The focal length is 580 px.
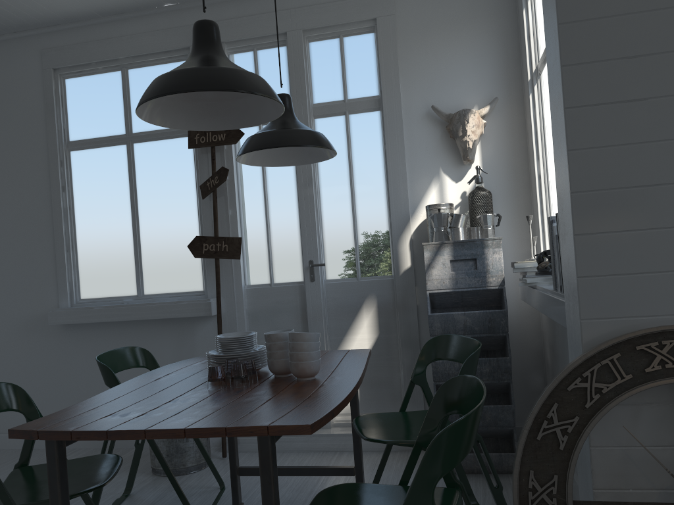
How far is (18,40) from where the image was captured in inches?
203

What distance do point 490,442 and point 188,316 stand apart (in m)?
2.48

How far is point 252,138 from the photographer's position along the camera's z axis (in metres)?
3.57

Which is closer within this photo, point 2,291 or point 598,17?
point 598,17

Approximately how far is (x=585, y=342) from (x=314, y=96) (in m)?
3.28

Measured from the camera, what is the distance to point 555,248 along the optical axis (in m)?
2.64

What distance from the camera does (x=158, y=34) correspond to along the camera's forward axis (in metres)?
4.88

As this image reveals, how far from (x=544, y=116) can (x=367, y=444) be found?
2.67 m

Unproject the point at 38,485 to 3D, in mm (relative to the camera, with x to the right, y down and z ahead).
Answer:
(-1282, 957, 2506)

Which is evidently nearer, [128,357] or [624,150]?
[624,150]

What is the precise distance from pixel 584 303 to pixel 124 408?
5.77 feet

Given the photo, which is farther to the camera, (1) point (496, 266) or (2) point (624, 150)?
(1) point (496, 266)

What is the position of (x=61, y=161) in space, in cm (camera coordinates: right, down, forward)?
(-241, -89, 511)

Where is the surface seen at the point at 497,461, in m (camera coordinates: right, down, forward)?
(1.02, 1.26, 3.70)

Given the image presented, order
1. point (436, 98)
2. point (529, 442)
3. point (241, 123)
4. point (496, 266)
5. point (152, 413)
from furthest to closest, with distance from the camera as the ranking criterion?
point (436, 98)
point (496, 266)
point (241, 123)
point (152, 413)
point (529, 442)

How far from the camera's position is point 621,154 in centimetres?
200

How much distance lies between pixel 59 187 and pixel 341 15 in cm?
281

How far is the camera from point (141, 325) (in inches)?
195

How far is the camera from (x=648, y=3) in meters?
1.98

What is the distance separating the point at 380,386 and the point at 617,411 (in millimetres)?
2690

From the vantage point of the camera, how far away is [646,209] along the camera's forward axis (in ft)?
6.53

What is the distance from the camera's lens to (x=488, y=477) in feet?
8.87

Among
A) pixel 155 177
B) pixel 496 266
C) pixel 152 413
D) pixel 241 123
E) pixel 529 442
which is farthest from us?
pixel 155 177
